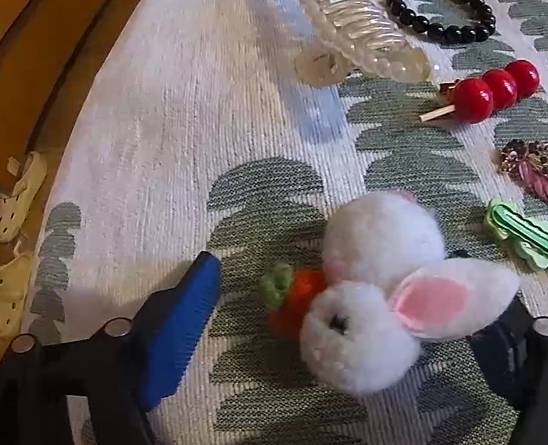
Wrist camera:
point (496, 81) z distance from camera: 12.3 centimeters
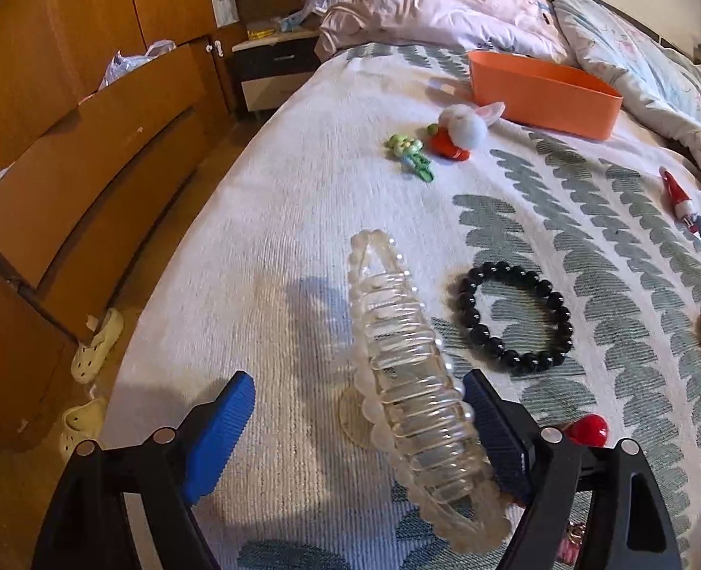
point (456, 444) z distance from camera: 7.3 centimeters
